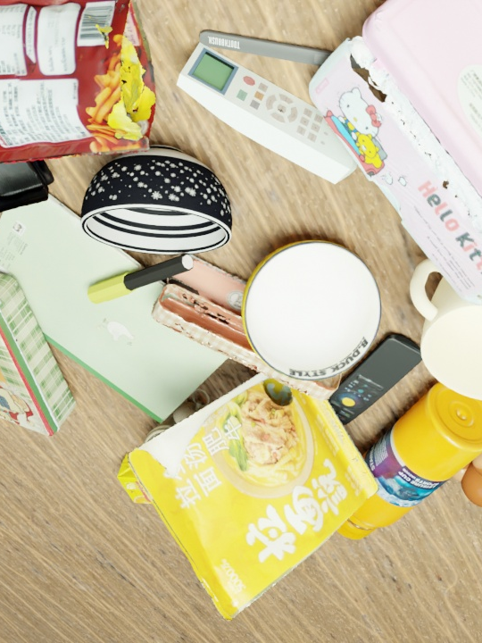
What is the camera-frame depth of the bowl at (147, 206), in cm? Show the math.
Opposite edges: (81, 208), (231, 208)
True size across the line of sight ≈ 12.2 cm
Size in the image = 231 - 81 = 150 px
Focal length ≈ 820 px
Depth = focal length · true size / size in the image = 820 · 12.2 / 150 = 66.7 cm
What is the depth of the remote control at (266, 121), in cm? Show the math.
Opposite edges: (182, 69), (356, 167)
True size across the line of sight ≈ 14.8 cm
Size in the image = √((356 - 182)² + (167 - 69)²) = 200 px
Depth = focal length · true size / size in the image = 820 · 14.8 / 200 = 60.7 cm
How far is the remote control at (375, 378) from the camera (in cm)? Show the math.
Opposite edges: (335, 412), (413, 340)
True size across the line of sight ≈ 10.4 cm
Size in the image = √((413 - 335)² + (412 - 340)²) = 106 px
Depth = focal length · true size / size in the image = 820 · 10.4 / 106 = 80.5 cm
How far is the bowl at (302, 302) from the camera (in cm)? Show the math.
Opposite edges: (310, 240), (310, 381)
True size across the line of sight ≈ 12.1 cm
Size in the image = 381 - 240 = 141 px
Depth = focal length · true size / size in the image = 820 · 12.1 / 141 = 70.4 cm
